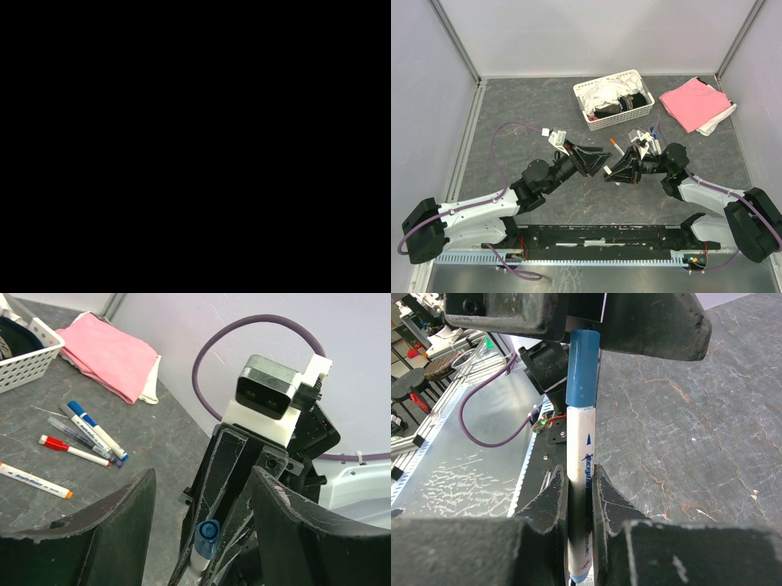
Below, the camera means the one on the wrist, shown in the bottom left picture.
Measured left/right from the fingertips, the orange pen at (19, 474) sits 23.9 cm left.
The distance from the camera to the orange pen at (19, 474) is 33.8 cm.
